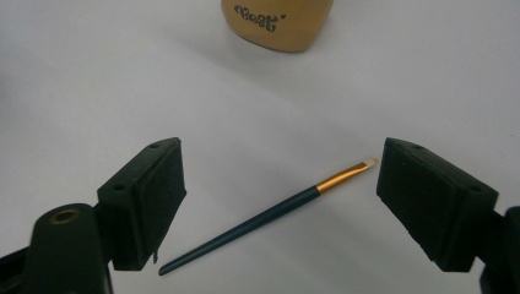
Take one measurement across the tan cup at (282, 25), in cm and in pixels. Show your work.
Physical span ≈ 6.8 cm
Edges: (229, 25), (321, 25)
Span in pixels = 321 - 229 = 92 px
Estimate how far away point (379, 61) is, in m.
0.20
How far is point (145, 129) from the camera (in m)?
0.20
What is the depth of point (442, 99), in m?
0.18
